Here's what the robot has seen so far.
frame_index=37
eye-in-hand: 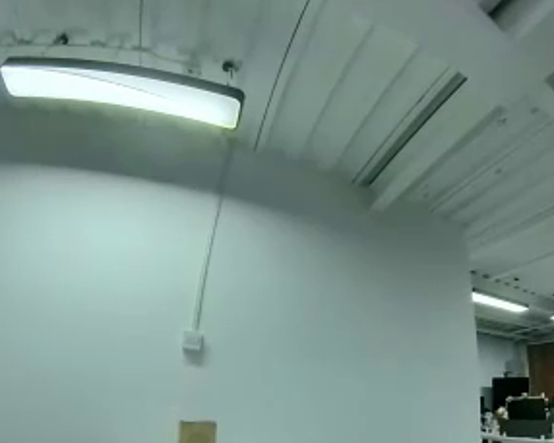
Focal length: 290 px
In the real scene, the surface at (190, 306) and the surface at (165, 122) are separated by 4 feet, point to point.
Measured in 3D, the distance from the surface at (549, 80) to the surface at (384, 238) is 5 feet.
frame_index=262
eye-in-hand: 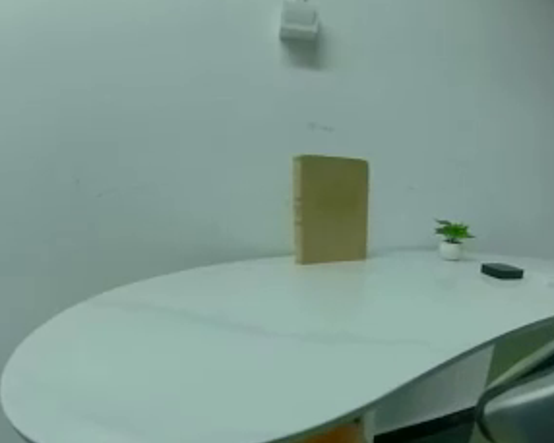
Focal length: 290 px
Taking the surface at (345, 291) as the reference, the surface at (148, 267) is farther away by 1 foot.
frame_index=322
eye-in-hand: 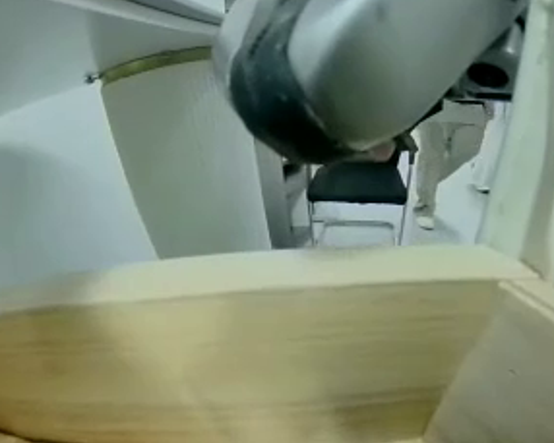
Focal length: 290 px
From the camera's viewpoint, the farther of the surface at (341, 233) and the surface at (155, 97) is the surface at (341, 233).
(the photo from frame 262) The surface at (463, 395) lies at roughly 3 feet from the camera.
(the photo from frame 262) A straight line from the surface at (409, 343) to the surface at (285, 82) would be 2 feet long.
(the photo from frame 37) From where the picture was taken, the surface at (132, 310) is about 5 feet away.
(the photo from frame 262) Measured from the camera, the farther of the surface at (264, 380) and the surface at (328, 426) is the surface at (264, 380).
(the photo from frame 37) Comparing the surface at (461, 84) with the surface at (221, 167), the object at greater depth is the surface at (221, 167).
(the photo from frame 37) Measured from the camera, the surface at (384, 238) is 7 feet away.
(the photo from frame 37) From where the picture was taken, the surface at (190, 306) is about 5 feet away.
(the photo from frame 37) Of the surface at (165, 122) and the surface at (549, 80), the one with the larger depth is the surface at (165, 122).
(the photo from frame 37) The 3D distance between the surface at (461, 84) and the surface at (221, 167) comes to 5 feet.
